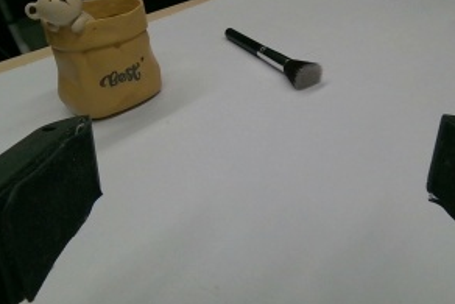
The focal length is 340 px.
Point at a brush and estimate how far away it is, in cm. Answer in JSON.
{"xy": [273, 58], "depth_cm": 31.4}
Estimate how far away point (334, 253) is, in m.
0.157
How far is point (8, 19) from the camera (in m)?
1.380
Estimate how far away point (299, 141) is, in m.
0.226
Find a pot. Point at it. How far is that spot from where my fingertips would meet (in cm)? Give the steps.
Where the fingertips would meet: pixel (270, 132), depth ≈ 11.2 cm
Pot: pixel (103, 56), depth ≈ 24.7 cm
Forward = object depth − fingertip depth = 24.7 − 11.2 = 13.5 cm
Right of the fingertips ≈ -11.0 cm
Down from the fingertips ≈ -5.3 cm
Distance = √(forward² + right² + down²) = √(13.5² + (-11.0)² + (-5.3)²) = 18.2 cm
